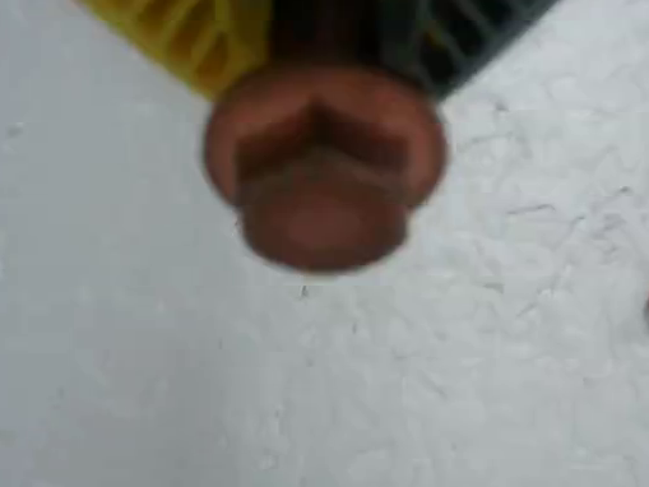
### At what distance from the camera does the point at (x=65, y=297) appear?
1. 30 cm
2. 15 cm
1

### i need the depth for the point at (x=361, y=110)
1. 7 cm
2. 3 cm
1

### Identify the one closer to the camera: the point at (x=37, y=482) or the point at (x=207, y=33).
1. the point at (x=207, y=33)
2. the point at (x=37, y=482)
1

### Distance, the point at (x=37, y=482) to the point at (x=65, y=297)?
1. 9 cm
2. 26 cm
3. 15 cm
1

